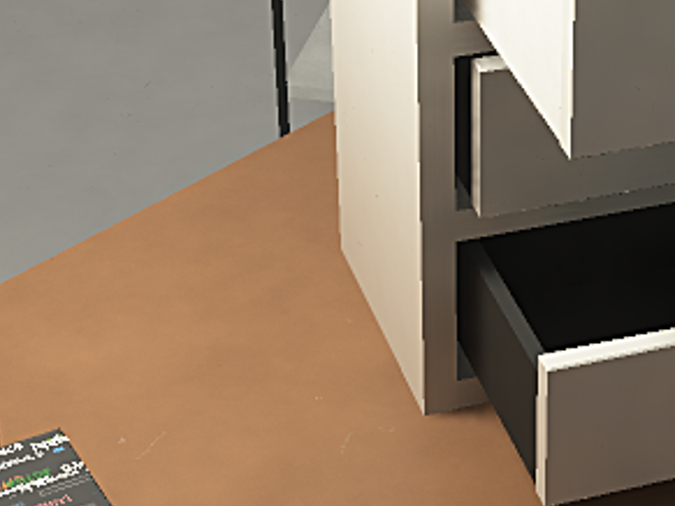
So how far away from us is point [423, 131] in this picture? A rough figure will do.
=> 997 millimeters, roughly.
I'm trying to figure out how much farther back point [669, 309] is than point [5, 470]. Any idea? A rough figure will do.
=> It's 359 millimeters farther away.
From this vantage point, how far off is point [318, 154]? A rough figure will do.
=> Roughly 1297 millimeters from the viewpoint.
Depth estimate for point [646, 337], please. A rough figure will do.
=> 970 millimeters.
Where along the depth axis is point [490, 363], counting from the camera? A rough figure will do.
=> Approximately 1054 millimeters.
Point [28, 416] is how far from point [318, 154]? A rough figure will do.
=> Somewhere around 277 millimeters.
